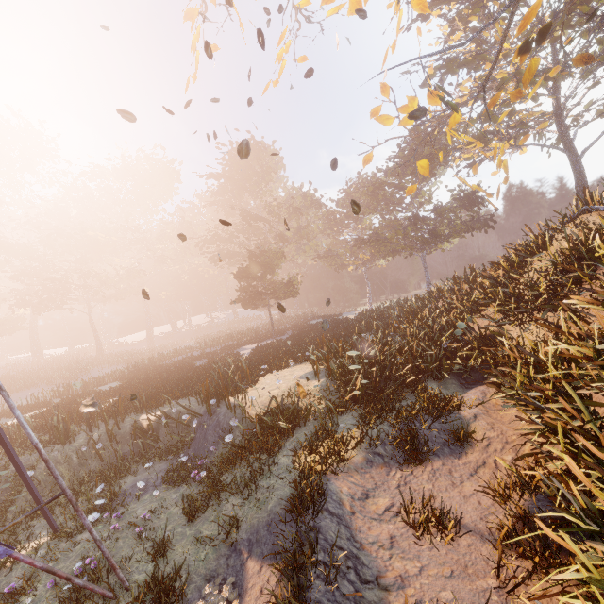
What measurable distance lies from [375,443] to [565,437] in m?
3.86

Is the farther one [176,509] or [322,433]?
[322,433]

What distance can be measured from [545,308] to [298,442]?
27.5ft

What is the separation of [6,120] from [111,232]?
19.8m

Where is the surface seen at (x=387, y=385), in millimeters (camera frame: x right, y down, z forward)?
(3067, 2999, 10844)

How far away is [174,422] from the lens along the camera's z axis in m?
11.8

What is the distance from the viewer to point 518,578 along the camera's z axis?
13.2 ft

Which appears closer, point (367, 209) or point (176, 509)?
point (176, 509)

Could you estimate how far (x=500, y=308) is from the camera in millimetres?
10477

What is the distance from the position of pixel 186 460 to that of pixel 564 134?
3542 centimetres

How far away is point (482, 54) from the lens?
2139cm

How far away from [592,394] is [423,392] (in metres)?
4.62

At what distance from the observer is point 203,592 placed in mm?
5035

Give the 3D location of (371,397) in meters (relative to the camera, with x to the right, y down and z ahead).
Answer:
(2.37, 3.28, 10.33)

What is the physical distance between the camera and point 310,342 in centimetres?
2017

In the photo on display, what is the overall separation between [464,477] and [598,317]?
4.05 meters

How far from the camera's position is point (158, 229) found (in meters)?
69.4

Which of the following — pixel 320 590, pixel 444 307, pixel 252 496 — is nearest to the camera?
pixel 320 590

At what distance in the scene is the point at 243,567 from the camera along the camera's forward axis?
5285mm

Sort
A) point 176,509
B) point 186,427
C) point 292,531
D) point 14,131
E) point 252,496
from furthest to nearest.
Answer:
point 14,131 → point 186,427 → point 176,509 → point 252,496 → point 292,531

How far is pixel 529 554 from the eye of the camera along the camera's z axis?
405cm

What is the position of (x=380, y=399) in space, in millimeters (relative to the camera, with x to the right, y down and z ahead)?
(2579, 3196, 9883)
